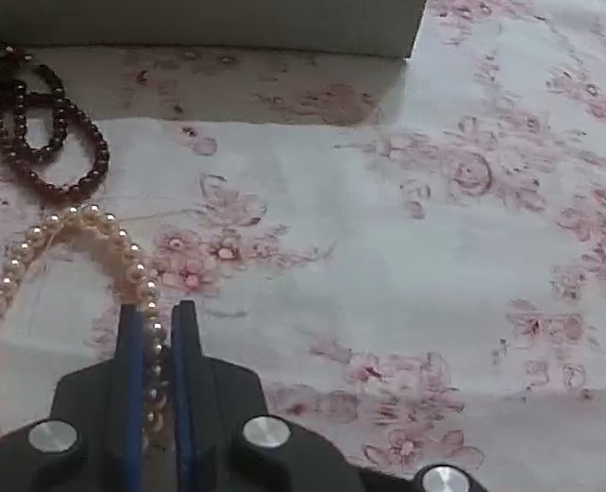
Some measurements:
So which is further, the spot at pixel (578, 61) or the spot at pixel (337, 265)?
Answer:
the spot at pixel (578, 61)
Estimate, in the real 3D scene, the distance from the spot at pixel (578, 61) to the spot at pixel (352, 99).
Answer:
110 mm
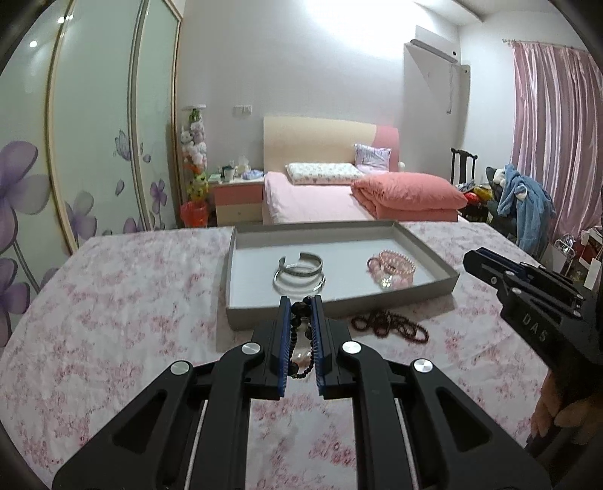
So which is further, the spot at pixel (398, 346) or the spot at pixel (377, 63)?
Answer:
the spot at pixel (377, 63)
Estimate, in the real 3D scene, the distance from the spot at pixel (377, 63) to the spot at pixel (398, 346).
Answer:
2786 mm
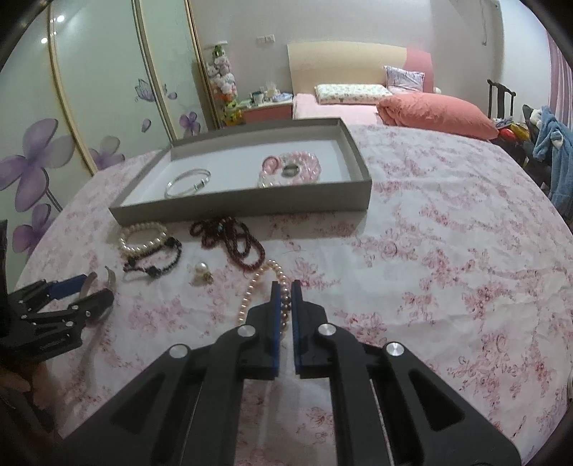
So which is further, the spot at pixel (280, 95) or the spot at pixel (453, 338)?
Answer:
the spot at pixel (280, 95)
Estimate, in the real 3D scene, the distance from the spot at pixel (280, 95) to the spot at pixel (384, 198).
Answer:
2035 mm
